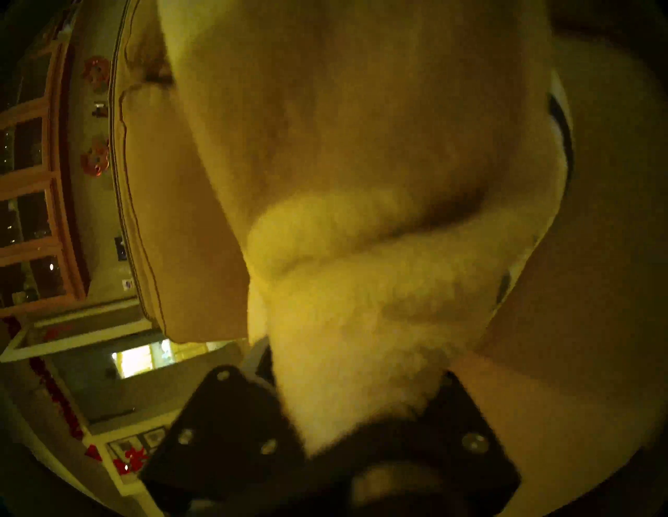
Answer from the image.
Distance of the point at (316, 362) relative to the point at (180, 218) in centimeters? ~54.3 centimeters
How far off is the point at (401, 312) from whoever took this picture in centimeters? Maybe 7.0 centimeters.
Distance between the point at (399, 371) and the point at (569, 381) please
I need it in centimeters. Straight line: 15.0 centimeters.
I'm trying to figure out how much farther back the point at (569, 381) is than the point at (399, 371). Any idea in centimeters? The gap is 6.0 centimeters.
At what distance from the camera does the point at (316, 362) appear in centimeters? Maybe 7.0 centimeters.
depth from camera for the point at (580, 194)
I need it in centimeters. Somewhere near 11.7 centimeters.
